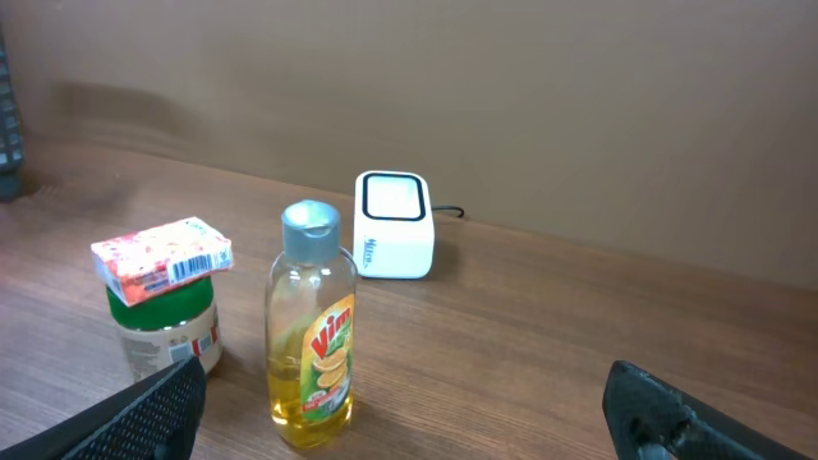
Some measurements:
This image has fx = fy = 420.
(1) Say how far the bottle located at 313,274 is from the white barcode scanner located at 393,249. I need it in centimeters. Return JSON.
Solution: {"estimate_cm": 23}
